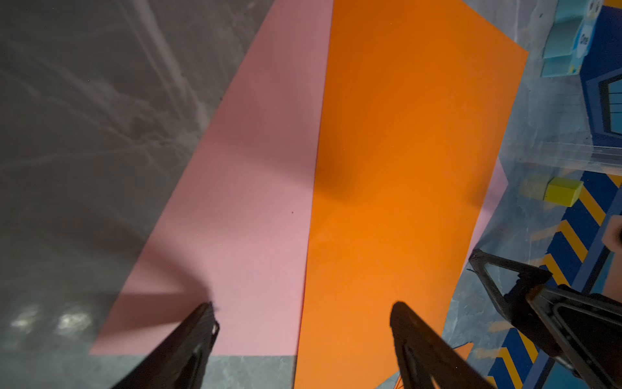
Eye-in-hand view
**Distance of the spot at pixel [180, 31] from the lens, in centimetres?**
6.8cm

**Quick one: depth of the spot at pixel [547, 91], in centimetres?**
23.6cm

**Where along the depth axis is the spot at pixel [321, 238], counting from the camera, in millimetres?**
122mm

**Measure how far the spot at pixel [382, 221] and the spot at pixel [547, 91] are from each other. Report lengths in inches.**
10.2in

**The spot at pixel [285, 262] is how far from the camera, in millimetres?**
114mm

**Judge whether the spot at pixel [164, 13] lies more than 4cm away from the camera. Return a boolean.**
true

